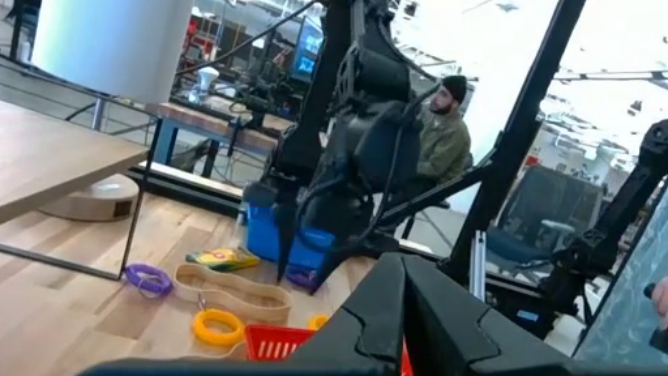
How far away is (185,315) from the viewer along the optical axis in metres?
0.435

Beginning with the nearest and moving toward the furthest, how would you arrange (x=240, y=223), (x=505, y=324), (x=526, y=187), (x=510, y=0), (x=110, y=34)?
1. (x=505, y=324)
2. (x=110, y=34)
3. (x=240, y=223)
4. (x=526, y=187)
5. (x=510, y=0)

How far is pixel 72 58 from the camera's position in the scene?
50.0 cm

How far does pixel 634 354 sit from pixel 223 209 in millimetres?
2012

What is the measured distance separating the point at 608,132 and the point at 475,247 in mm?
3308

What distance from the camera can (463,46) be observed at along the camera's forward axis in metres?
3.443

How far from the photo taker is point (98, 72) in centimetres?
50.8

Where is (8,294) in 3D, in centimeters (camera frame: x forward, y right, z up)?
(38.2, -28.5, -9.4)

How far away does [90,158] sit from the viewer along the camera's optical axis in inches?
13.09

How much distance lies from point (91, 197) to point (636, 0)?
13.126 feet

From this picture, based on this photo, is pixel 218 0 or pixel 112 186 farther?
pixel 218 0

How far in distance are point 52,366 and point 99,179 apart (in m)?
0.146

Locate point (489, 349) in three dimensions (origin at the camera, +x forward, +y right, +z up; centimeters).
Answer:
(5.9, 2.3, -2.3)

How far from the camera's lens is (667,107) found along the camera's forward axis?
323.4 cm

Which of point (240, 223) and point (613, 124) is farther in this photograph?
point (613, 124)

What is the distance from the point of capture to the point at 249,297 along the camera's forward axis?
0.502 metres

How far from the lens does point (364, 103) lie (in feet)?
1.338

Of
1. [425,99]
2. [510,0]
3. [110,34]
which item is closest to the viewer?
[425,99]

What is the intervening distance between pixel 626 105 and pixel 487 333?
4.126 metres

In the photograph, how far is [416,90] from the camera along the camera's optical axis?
15.84 inches

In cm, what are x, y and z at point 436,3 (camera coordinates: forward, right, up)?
(338.2, 82.2, 147.6)

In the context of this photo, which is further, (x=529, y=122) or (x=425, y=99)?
(x=529, y=122)

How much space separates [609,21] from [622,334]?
2624 mm
